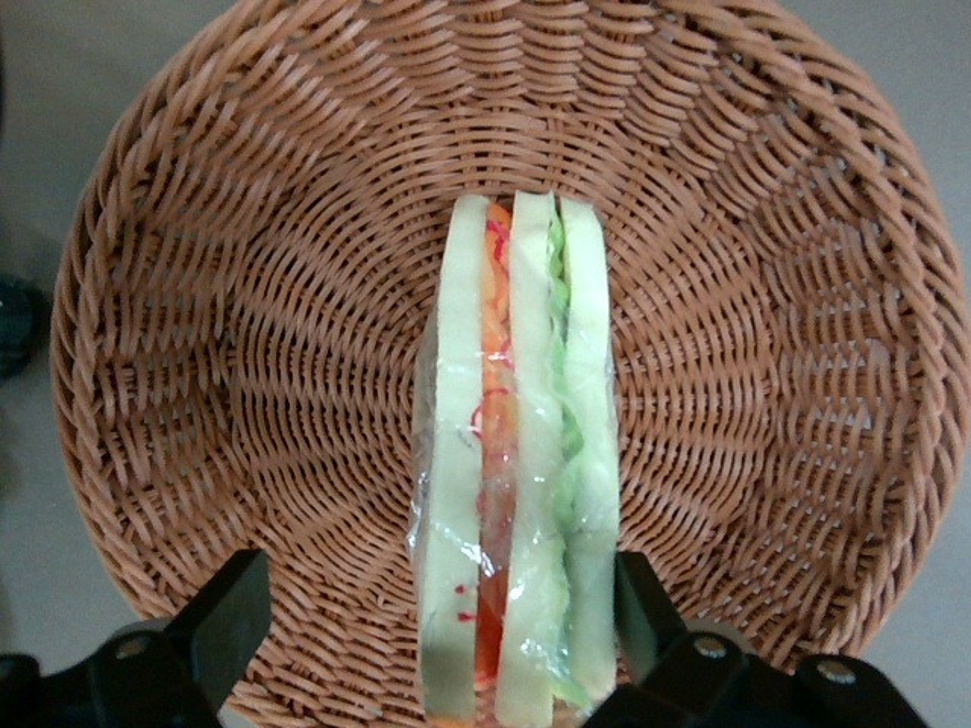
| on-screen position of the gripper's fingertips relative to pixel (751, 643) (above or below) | Above |
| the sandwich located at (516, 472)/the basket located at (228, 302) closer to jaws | The sandwich |
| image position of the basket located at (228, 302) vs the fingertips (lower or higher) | Higher |
